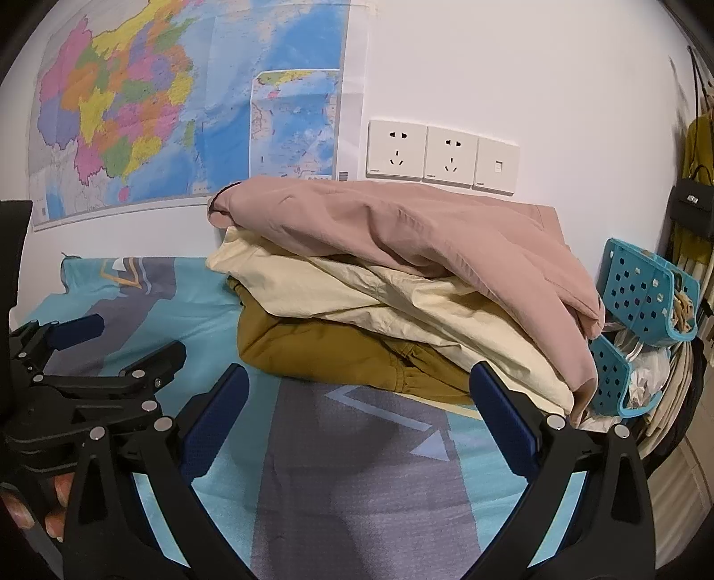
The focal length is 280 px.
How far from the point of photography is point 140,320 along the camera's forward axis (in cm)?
32.5

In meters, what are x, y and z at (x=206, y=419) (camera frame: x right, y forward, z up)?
(-0.047, 0.071, -0.041)

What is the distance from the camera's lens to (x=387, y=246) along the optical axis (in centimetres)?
23.0

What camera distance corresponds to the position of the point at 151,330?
30.8cm

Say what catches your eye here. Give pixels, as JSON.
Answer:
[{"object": "blue perforated basket", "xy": [643, 285]}]

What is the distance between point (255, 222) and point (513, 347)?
0.257 metres

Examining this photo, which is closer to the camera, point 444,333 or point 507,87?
point 444,333

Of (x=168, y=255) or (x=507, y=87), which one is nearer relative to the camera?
(x=507, y=87)

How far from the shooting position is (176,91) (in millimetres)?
285

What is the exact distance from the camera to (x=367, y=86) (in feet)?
1.027

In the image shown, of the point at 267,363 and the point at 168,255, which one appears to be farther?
the point at 168,255

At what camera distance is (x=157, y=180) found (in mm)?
353

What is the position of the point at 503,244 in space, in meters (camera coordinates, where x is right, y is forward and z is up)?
(0.121, 0.203, 0.036)

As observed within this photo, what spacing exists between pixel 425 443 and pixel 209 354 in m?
0.253

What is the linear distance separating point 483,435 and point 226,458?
233 millimetres

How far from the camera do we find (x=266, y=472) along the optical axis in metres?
0.180

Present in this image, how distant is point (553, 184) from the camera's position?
0.376m

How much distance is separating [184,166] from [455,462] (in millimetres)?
522
